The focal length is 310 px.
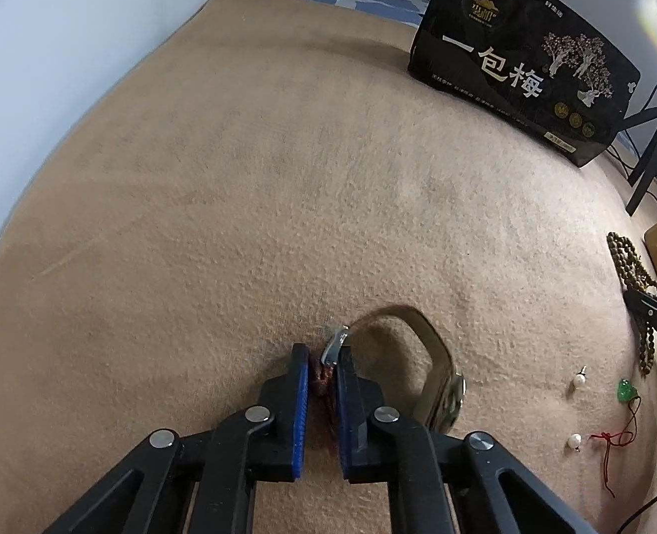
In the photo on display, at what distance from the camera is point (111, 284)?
0.383 feet

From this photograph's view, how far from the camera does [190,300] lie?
0.401ft

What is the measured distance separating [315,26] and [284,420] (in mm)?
368

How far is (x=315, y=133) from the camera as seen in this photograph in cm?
17.9

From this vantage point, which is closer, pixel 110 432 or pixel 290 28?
pixel 110 432

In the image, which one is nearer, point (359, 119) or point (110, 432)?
point (110, 432)

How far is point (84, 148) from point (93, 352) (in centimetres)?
13.9

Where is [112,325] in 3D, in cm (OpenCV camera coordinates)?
(-9.5, 2.5, 11.0)

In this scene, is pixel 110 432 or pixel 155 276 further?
pixel 155 276

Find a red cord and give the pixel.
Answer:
(624,438)

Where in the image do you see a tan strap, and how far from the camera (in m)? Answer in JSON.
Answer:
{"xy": [423, 341], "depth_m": 0.122}

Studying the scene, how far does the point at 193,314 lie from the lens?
12.0 cm

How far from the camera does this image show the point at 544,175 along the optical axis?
0.218m

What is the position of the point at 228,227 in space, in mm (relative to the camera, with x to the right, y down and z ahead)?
(-47, -19, 140)

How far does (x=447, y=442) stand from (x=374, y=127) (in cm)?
18.8

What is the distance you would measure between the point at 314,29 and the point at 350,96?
0.148 m

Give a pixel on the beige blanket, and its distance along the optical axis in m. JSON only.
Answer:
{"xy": [268, 185], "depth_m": 0.155}

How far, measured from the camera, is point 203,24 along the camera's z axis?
9.67 inches

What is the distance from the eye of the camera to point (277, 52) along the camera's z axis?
226 millimetres

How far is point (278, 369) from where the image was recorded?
0.383ft
